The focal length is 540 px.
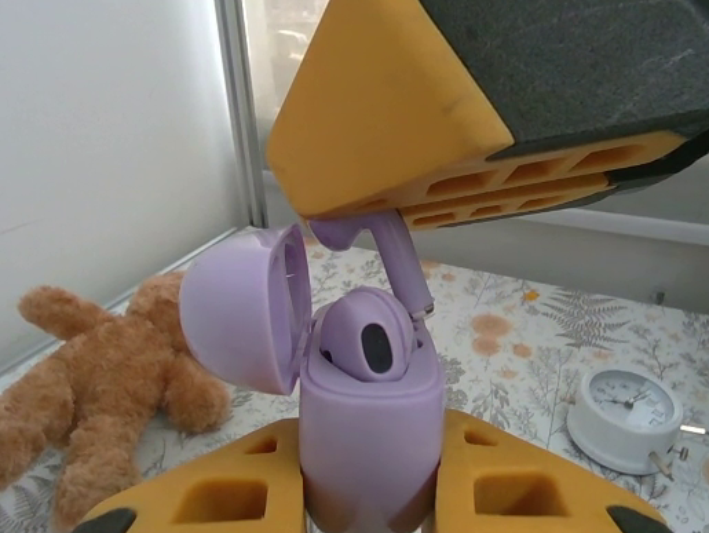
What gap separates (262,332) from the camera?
0.072m

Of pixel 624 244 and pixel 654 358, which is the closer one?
pixel 654 358

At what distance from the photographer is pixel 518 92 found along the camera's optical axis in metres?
0.069

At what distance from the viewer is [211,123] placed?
2.878 feet

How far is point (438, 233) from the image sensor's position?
2.866 ft

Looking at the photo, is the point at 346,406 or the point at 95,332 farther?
the point at 95,332

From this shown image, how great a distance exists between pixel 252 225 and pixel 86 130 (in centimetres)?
34.5

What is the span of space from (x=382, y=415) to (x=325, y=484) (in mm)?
14

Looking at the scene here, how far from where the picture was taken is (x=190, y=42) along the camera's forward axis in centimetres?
80.0

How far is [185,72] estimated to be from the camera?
2.641 ft

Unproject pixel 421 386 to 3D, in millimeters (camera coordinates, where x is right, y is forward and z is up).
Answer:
(9, 70, -15)

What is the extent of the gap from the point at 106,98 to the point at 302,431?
0.745 m

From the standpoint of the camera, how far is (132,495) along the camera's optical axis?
0.069 metres

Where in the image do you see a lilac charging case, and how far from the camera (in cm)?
(371, 433), 6.8 cm

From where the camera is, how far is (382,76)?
7.5 cm

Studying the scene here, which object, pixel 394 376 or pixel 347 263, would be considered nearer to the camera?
pixel 394 376

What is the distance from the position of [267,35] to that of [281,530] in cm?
88.6

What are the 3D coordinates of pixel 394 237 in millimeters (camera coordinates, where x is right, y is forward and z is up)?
(7, 94, 5)
